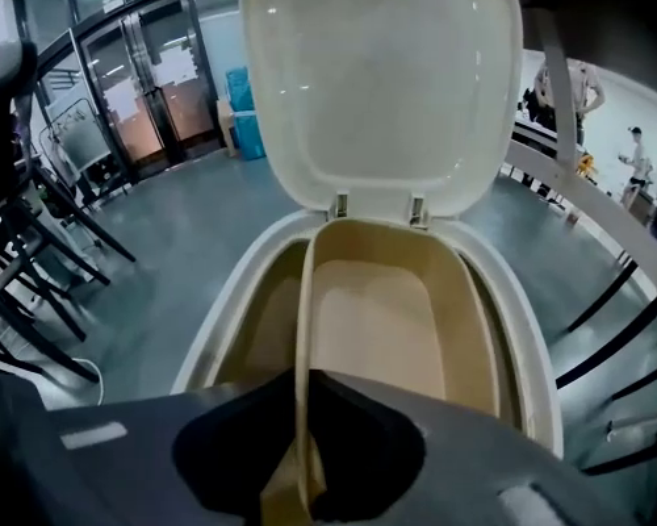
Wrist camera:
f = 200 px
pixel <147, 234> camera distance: 1.03m
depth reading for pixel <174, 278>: 0.74m
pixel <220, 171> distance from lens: 1.73m
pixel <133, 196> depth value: 1.73m
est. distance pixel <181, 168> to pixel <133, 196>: 0.75m
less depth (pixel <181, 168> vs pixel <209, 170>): Pixel <209, 170>
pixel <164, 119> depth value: 1.89m
